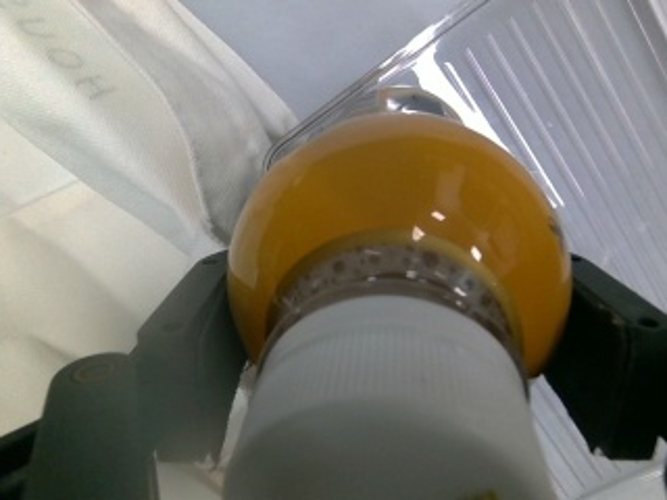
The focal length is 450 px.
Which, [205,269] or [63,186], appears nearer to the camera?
[205,269]

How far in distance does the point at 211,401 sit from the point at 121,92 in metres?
0.10

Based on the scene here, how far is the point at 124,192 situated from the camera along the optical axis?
0.16 meters

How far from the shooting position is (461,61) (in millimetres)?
187

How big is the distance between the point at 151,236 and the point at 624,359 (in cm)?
20.6

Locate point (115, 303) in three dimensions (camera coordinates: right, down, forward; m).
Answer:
(-0.112, 0.027, 0.236)

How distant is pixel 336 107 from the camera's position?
197 mm

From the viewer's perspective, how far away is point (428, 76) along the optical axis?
0.624 feet

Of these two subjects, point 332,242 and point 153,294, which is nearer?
point 332,242

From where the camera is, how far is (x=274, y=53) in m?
0.19

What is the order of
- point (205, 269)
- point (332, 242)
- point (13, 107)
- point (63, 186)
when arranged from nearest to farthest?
1. point (332, 242)
2. point (205, 269)
3. point (13, 107)
4. point (63, 186)

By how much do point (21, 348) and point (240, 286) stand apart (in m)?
0.20

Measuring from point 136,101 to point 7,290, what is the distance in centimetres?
16.1

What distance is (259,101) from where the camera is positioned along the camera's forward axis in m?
0.20

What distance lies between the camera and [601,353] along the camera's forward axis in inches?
3.06

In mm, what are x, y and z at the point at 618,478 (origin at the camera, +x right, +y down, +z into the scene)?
(158, 127, 245)

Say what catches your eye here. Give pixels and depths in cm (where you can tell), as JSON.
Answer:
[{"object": "clear tray", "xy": [634, 157]}, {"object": "bottle", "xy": [403, 228], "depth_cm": 7.3}]

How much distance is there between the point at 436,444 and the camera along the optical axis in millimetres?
48
